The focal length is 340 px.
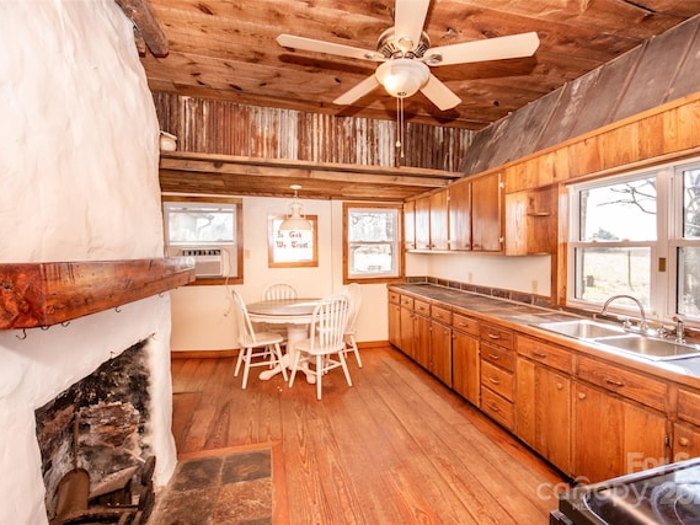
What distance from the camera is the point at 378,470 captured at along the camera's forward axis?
219cm

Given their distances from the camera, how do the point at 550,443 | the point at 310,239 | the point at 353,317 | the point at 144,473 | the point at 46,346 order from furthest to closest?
the point at 310,239 > the point at 353,317 > the point at 550,443 > the point at 144,473 > the point at 46,346

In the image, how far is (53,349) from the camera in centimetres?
113

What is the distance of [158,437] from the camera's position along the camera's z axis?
1.98 m

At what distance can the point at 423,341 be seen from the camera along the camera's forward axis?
3824 millimetres

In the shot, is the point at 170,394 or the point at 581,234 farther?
the point at 581,234

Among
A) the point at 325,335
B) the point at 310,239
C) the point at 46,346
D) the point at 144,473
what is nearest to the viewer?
the point at 46,346

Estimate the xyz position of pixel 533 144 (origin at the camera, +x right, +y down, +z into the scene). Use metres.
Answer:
(1.57, -1.01, 2.86)

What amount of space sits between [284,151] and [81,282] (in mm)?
2508

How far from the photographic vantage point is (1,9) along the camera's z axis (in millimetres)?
975

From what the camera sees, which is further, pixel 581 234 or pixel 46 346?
pixel 581 234

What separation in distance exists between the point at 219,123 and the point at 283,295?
2336mm

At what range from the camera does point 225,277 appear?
4.60 m

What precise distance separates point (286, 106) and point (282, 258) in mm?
2189

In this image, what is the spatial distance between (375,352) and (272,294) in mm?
1629

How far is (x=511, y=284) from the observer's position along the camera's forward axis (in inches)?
130

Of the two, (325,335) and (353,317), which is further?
(353,317)

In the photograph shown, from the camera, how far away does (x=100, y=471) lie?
1.81 metres

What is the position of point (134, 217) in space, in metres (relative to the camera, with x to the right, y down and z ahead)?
(-1.03, -0.22, 1.68)

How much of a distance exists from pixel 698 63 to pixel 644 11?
407 millimetres

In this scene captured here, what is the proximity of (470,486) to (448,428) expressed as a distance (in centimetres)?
66

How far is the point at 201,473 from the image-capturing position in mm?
2161

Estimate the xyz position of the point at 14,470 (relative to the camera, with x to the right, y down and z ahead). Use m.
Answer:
(-0.88, 0.55, 0.93)
